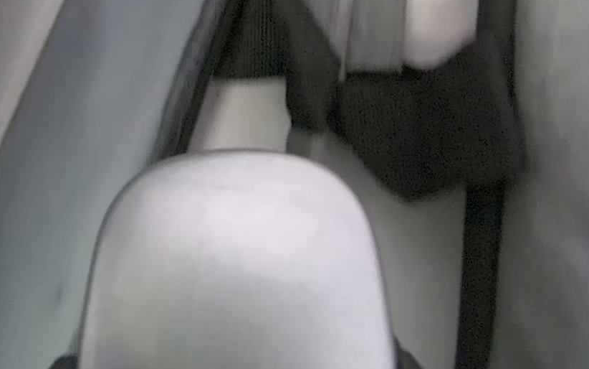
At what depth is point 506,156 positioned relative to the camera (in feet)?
0.424

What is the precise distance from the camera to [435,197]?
0.144 meters

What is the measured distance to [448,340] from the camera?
141mm

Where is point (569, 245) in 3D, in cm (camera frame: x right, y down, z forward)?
(6.5, 1.2, 12.9)

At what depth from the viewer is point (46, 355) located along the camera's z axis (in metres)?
0.168

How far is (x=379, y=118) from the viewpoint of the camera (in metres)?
0.146

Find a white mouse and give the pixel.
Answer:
(235, 296)

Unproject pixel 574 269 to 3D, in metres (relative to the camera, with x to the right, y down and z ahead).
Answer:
(0.065, 0.017, 0.129)

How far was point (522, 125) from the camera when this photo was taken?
13.2 centimetres

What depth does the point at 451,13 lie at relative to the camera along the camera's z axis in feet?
0.485

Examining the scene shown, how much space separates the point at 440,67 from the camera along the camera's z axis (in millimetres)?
140
